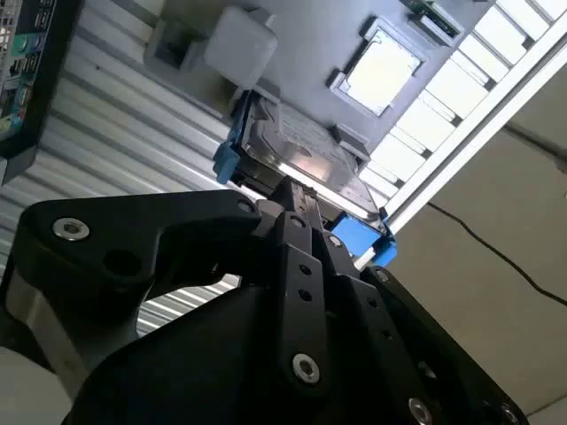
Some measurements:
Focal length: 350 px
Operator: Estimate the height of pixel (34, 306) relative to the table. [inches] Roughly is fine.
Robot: 11 inches
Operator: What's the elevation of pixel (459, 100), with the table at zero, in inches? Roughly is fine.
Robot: 0 inches
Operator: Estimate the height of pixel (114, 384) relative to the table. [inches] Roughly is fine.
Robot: 11 inches
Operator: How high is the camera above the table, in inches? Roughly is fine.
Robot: 13 inches
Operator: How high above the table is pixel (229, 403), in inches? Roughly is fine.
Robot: 11 inches
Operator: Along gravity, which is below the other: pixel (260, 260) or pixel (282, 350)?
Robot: pixel (260, 260)
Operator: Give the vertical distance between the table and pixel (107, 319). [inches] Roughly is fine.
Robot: 11 inches
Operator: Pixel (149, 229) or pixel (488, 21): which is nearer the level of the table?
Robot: pixel (488, 21)
